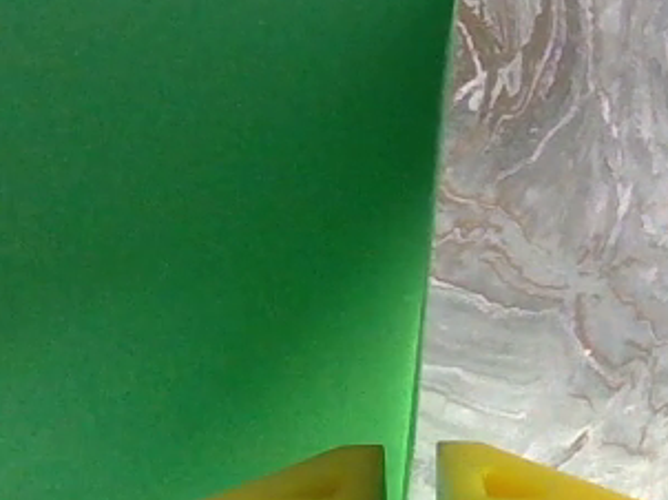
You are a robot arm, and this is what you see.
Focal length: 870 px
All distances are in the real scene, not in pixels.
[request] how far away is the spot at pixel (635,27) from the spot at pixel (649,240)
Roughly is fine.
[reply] 7 cm
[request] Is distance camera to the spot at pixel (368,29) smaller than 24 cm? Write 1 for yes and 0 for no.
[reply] 1
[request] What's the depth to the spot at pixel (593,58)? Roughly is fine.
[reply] 19 cm
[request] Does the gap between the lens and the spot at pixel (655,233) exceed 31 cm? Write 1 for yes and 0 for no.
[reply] 0
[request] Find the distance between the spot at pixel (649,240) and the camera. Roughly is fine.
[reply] 24 cm
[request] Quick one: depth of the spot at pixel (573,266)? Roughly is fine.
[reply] 21 cm
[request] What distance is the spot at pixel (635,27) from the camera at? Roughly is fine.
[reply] 20 cm
